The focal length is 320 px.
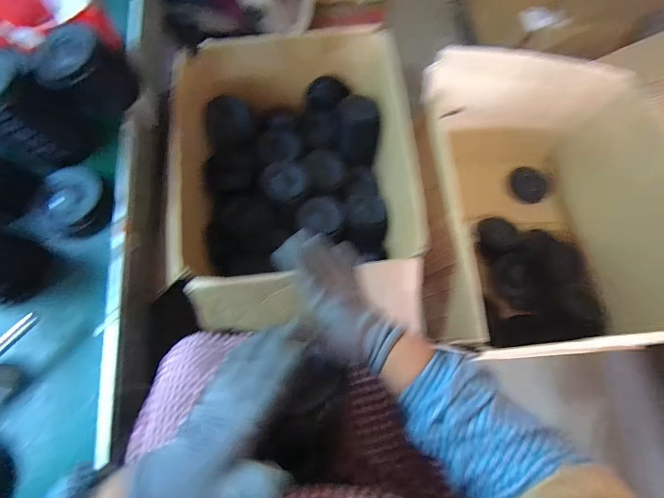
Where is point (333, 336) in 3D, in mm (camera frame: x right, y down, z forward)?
(2, 91, 336)

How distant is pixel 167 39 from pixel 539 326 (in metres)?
1.498

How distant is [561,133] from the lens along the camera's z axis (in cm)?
90.6

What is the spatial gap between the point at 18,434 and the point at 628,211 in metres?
1.262

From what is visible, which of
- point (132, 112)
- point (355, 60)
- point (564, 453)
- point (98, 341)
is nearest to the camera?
point (564, 453)

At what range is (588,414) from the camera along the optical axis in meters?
1.099

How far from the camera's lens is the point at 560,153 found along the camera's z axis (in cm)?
92.5

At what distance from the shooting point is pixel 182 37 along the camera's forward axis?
1.171 meters

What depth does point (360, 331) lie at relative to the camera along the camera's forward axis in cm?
34.2

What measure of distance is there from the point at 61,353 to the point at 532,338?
104.0cm

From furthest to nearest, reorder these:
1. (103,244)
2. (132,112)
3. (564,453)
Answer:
(132,112) > (103,244) > (564,453)

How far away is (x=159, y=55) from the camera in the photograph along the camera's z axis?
3.660ft

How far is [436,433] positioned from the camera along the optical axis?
0.298 metres

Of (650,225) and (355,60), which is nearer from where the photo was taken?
(650,225)

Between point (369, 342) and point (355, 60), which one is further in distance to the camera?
point (355, 60)

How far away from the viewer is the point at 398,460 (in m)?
0.361

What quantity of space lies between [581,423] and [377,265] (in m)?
1.077

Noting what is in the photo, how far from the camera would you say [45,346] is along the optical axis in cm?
47.3

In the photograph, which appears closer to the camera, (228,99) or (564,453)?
(564,453)

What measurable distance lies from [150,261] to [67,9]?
493 millimetres

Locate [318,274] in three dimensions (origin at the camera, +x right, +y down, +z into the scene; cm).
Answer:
(-1.5, 2.9, 36.3)

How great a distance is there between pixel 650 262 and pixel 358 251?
673 millimetres

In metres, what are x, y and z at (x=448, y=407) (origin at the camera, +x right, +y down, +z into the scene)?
(0.107, 0.146, 0.297)
